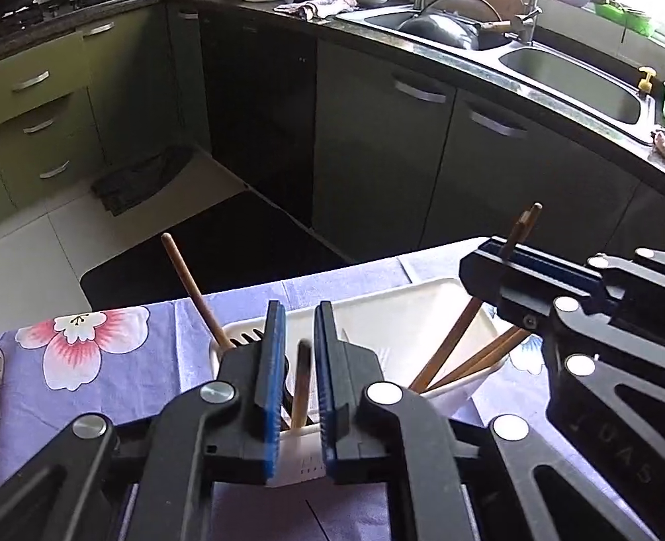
1. Looking at this photo, what's the depth of the steel sink at (x=566, y=83) in centimetres? Reply in plain English.
About 88.2 centimetres.
2. How far does the white basket at (x=407, y=305) lie from the point of view of this shot in centimetres? Reply in plain English.
Its depth is about 22.7 centimetres.
3. In this image, is the dark mat at (x=235, y=245) over 300 centimetres away from the camera?
no
4. Using depth, how far is the purple floral cloth at (x=90, y=358) from the point at (x=479, y=408) in centimetres? Reply in plain English.
My estimate is 36.9 centimetres.
5. What's the distance from my viewpoint to the purple floral cloth at (x=90, y=358) in centimetres? Reply in plain English.
It's about 34.3 centimetres away.
6. Guess how far the point at (x=54, y=242) is from the lens. Use centimetres. Reply in plain English.
Approximately 139.4 centimetres.
